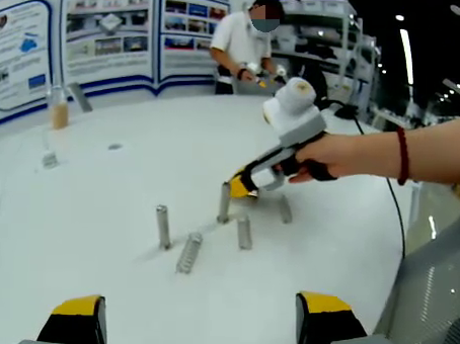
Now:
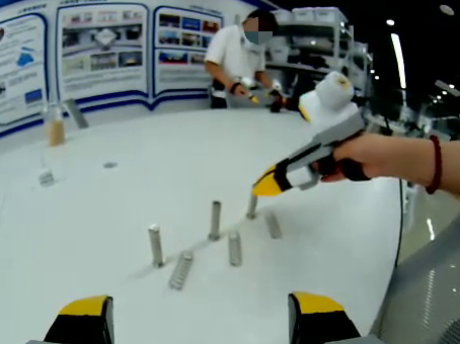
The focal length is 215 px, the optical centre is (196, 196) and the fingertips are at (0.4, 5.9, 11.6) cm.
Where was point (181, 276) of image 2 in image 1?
[189, 259]
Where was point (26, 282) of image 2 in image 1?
[27, 269]
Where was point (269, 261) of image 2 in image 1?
[279, 246]
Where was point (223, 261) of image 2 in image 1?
[232, 245]
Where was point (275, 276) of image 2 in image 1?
[284, 263]
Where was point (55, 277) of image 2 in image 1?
[56, 263]
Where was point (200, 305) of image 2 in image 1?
[207, 289]
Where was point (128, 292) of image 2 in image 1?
[132, 276]
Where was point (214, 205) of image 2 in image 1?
[223, 187]
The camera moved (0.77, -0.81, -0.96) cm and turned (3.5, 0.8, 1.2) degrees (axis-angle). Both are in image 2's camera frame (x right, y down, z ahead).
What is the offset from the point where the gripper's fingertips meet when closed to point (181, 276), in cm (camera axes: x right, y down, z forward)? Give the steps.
Same point in image 1: (189, 259)
Lens distortion: small
Corrected for the turn = (189, 259) rotated by (-3.5, -0.8, -1.2) degrees = (187, 274)
Parallax in x = 187 - 181 = 6 px, too small to triangulate
Depth by eye ≈ 23.8 cm
Right of the camera ≈ -1.8 cm
Down from the camera ≈ 9.3 cm
From the fingertips = (right, down, depth) - fingertips = (-1.8, 9.3, 23.8) - (0.4, 5.9, 11.6) = (-2.2, 3.4, 12.2) cm
Between the fingers? no
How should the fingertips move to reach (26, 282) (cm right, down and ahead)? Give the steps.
Same point in image 1: (27, 269)
Lens distortion: too large to triangulate
Depth by eye ≈ 20.2 cm
Right of the camera ≈ -22.6 cm
Down from the camera ≈ 11.5 cm
From the fingertips = (right, down, depth) - fingertips = (-22.6, 11.5, 20.2) - (0.4, 5.9, 11.6) = (-23.0, 5.6, 8.6) cm
Between the fingers? no
